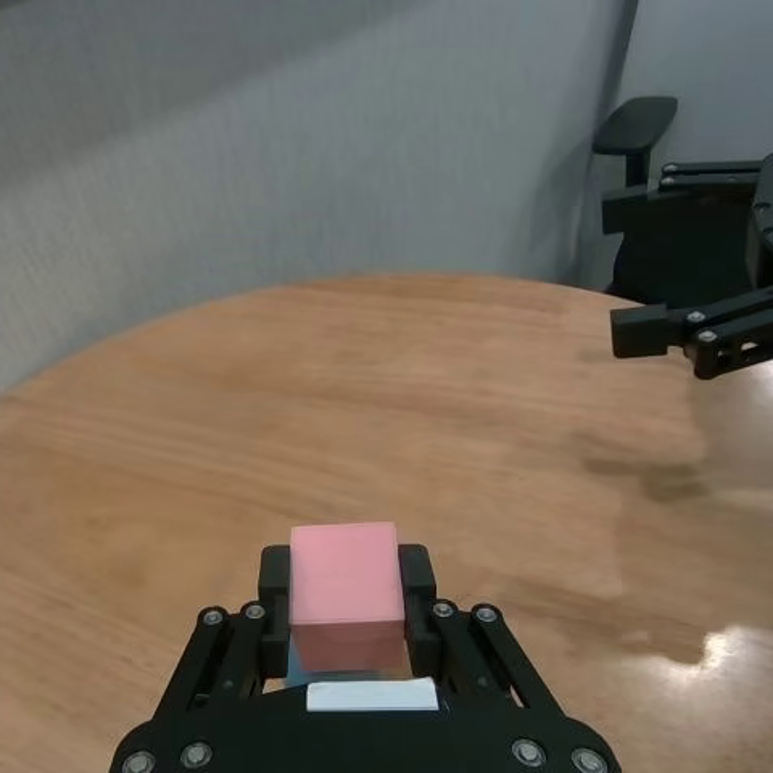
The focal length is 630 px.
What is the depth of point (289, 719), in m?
0.101
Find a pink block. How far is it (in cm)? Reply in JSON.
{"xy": [347, 580], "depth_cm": 16.7}
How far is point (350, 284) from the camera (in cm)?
46.2
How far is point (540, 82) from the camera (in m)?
0.935
